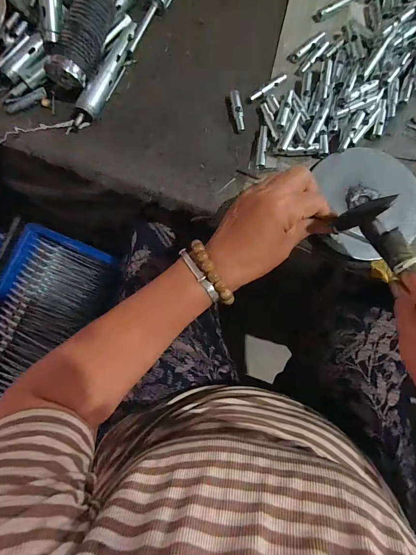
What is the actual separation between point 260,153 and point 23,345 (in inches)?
20.80

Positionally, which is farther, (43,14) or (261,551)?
(43,14)

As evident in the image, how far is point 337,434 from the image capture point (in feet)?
1.267

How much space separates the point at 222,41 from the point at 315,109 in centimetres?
15.2

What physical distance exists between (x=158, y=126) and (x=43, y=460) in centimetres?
35.1

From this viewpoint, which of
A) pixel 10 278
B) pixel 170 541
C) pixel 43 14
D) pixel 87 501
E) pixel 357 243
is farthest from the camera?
pixel 10 278

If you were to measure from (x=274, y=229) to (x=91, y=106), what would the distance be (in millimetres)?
261

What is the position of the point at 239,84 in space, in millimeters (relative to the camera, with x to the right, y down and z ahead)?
(39, -236, 384)

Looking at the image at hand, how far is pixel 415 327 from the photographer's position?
0.860ft

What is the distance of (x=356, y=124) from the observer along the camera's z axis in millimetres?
353

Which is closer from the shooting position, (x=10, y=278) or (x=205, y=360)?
(x=205, y=360)

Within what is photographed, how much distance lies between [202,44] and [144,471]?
47.7 centimetres

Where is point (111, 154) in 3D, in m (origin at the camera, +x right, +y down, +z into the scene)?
(-0.113, -0.144, 0.367)

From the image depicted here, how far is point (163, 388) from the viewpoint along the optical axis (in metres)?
0.437

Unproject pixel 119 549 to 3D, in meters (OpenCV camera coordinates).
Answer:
(-0.054, 0.167, 0.193)

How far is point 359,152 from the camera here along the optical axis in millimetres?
358

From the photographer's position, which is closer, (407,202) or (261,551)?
(261,551)

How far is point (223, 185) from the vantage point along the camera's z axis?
360mm

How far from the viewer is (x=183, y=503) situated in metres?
0.228

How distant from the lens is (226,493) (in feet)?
0.784

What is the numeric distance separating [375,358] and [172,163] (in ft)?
1.183

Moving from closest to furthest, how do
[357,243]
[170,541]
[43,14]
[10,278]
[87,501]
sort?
[170,541]
[87,501]
[357,243]
[43,14]
[10,278]

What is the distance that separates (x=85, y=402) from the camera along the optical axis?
0.287 metres
